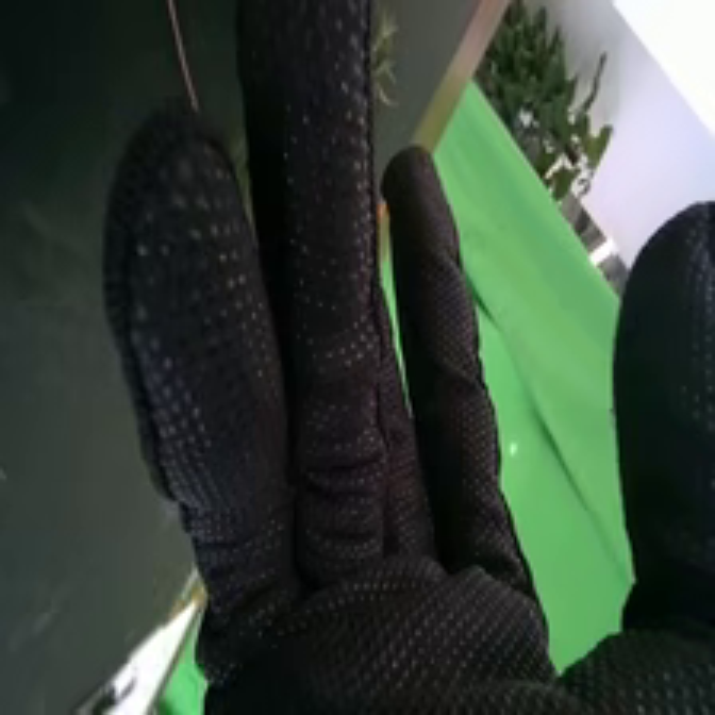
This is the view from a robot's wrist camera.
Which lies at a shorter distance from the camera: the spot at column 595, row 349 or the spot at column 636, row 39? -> the spot at column 595, row 349
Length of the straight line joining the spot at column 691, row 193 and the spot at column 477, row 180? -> 2.76m
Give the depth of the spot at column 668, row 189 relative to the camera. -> 3.05m
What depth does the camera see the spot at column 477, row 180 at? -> 1.42m
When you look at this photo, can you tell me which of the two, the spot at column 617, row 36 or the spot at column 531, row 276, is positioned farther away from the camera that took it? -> the spot at column 617, row 36
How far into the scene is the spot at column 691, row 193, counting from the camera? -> 2.96m
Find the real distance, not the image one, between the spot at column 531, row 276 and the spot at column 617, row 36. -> 2.30m
